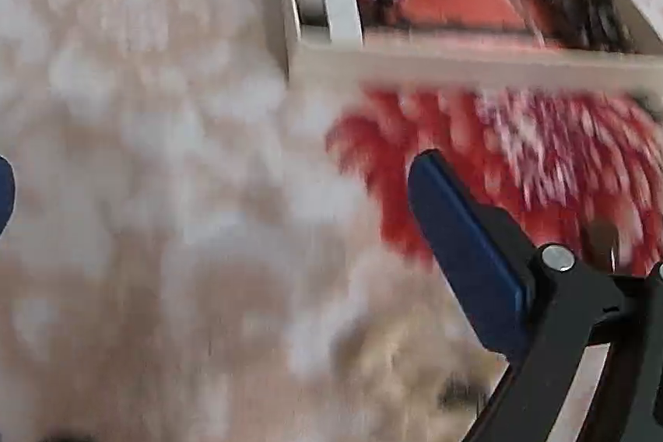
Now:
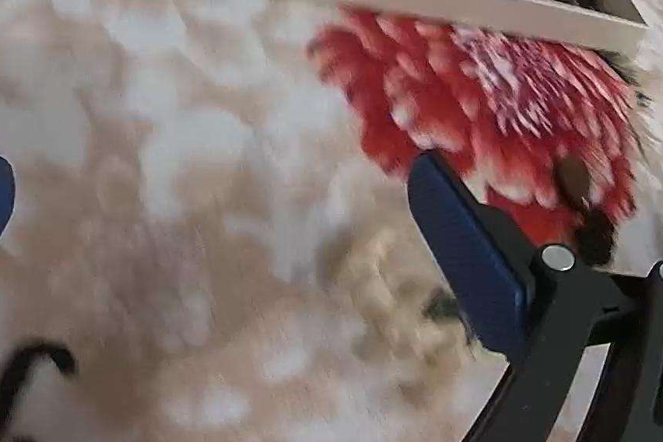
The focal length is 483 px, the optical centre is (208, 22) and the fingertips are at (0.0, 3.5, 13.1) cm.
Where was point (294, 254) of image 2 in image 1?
[310, 349]
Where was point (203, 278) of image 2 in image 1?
[221, 374]
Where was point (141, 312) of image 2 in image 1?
[162, 407]
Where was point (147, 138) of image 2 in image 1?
[166, 245]
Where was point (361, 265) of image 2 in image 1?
[376, 361]
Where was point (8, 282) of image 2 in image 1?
[35, 382]
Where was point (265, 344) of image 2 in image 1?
[281, 434]
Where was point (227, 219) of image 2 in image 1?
[245, 318]
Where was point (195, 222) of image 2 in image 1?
[214, 322]
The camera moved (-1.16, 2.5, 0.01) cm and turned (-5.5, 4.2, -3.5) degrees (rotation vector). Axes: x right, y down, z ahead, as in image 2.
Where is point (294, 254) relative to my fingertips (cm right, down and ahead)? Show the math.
In image 1: (310, 349)
Lens distortion: too large to triangulate
Estimated depth ≈ 16.6 cm
Right of the camera ≈ 3.3 cm
Down from the camera ≈ 8.8 cm
Offset = (right, down, depth) - fingertips = (3.3, 8.8, 16.6) - (0.0, 3.5, 13.1) = (3.3, 5.3, 3.5) cm
Would closing now pinch that exact spot? no
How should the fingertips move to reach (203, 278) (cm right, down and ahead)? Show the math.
In image 1: (221, 374)
Lens distortion: large, but it mostly cancels out here
With the camera's turn undone = (221, 374) rotated by (5.5, -4.2, 3.5) degrees = (167, 307)
Shift in x = 167 - 203 = -36 px
Pixels from centre = 167 - 208 = -41 px
Depth = (focal length * move right - pixels from centre * move ahead) / shift = (483 * (-1.16) - (-41) * 0.01) / (-36) = (-560.28 - (-0.41)) / (-36) = -559.87 / (-36) = 15.6 cm
Right of the camera ≈ -0.2 cm
Down from the camera ≈ 9.2 cm
Offset = (right, down, depth) - fingertips = (-0.2, 9.2, 15.6) - (0.0, 3.5, 13.1) = (-0.2, 5.7, 2.5) cm
Would closing now pinch that exact spot? no
